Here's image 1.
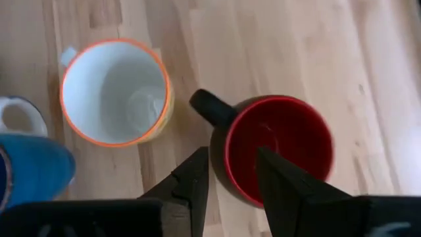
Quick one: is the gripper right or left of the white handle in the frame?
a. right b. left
a
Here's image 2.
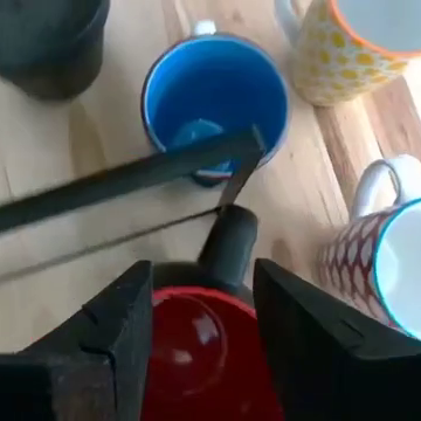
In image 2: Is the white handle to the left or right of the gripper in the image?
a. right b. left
a
